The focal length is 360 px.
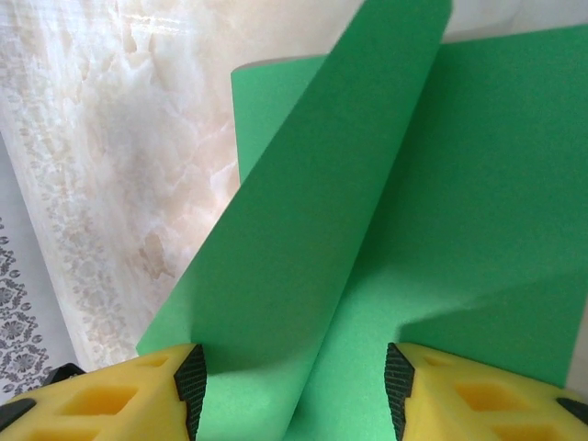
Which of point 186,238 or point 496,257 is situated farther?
point 186,238

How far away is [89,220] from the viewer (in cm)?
29.8

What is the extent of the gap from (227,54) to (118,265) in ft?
0.685

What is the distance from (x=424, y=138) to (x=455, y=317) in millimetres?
39

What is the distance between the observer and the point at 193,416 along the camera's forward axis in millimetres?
87

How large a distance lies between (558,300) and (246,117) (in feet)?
0.304

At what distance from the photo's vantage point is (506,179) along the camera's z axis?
6.5 centimetres

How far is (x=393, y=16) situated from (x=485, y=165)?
1.23 inches

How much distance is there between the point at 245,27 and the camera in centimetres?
10.4

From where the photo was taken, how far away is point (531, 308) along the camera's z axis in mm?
67

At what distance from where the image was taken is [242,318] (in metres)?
0.089

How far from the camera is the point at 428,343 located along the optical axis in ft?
0.281

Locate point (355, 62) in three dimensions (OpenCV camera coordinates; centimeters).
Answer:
(1.1, -2.9, 6.4)

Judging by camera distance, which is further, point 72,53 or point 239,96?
point 72,53

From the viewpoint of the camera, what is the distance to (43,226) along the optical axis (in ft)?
1.633

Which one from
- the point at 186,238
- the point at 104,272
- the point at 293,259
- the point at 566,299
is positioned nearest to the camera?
the point at 566,299

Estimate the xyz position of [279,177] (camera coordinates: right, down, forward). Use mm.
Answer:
(-3, -10, 74)

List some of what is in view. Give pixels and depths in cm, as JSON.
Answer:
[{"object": "paper", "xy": [459, 184], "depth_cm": 7.1}]
